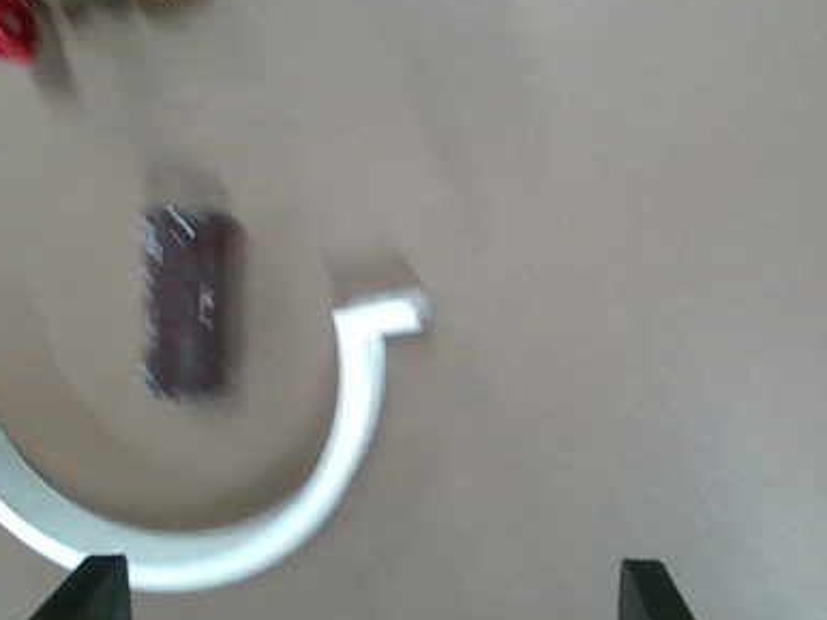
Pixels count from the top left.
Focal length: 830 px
I need the actual distance from the capacitor at (187, 301) to the red handwheel at (9, 18), not the on-screen one. In cm, please. Answer: 10.4cm
Looking at this picture, how long is the capacitor in cm? Answer: 6.7cm
Do you know how wide the capacitor is in cm? Answer: 3.3cm
the depth at the capacitor in cm? Answer: 27.6cm
